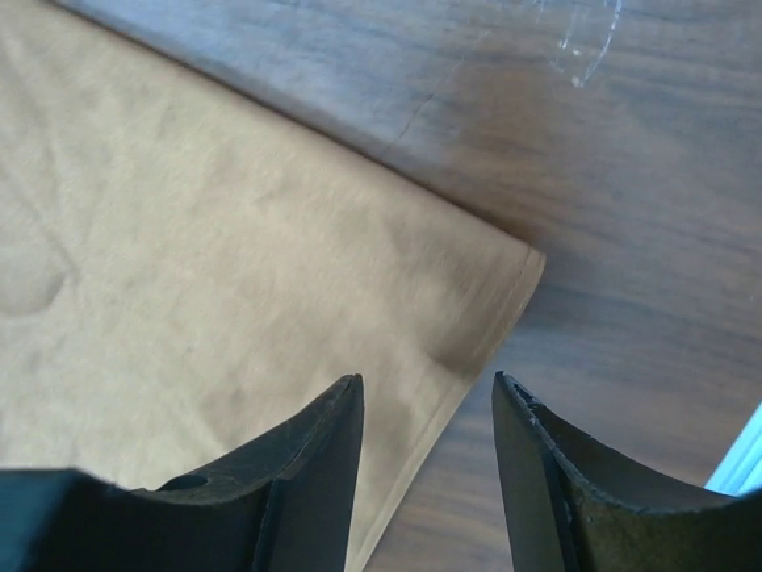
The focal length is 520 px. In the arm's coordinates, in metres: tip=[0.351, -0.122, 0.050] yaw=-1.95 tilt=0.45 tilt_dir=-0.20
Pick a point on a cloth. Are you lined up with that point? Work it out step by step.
Cloth: pixel (208, 262)
Spot straight below the gripper: (436, 327)
Error right in the picture ≈ -0.082 m
Error up in the picture ≈ 0.022 m
Picture right, in the arm's axes = (cos(yaw), sin(yaw)) = (cos(-1.95), sin(-1.95)) = (-0.370, -0.929)
Picture up, in the arm's axes = (-sin(yaw), cos(yaw)) = (0.929, -0.370)
Move = error right * picture right + error up * picture up = -0.082 * (-0.370, -0.929) + 0.022 * (0.929, -0.370) = (0.051, 0.068) m
Target = tip + move = (0.351, -0.122) + (0.051, 0.068) = (0.402, -0.054) m
Distance to move = sqrt(0.051^2 + 0.068^2) = 0.085 m
Lined up (within 0.02 m)? 0.085 >= 0.02, so no
